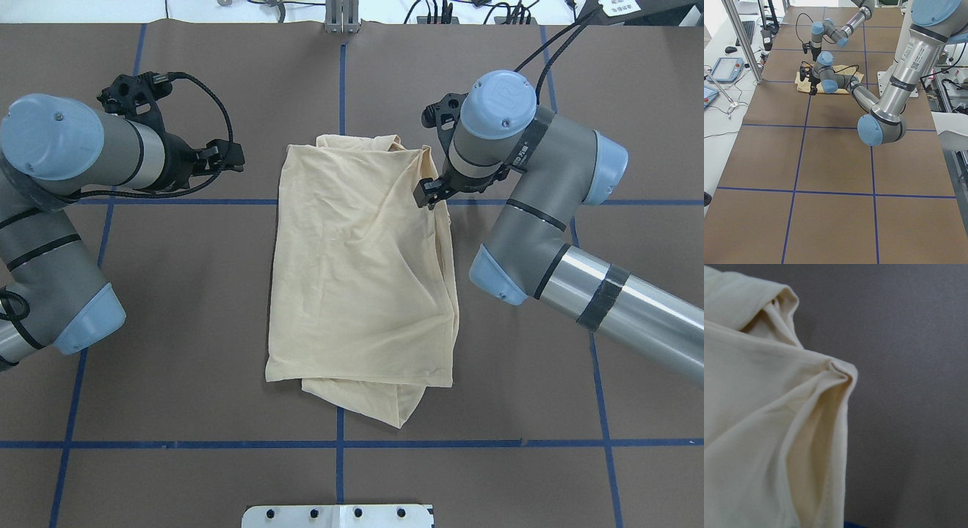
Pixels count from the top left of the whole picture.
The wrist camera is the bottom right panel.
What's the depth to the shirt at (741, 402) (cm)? 15.0 centimetres
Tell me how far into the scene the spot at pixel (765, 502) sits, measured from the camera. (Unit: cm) 14.7 centimetres
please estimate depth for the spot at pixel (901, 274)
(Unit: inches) 6.9 inches
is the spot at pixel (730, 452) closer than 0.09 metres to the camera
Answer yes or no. No
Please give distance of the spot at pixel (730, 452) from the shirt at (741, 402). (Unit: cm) 2.8 centimetres
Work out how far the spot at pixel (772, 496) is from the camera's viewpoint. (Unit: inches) 5.8 inches
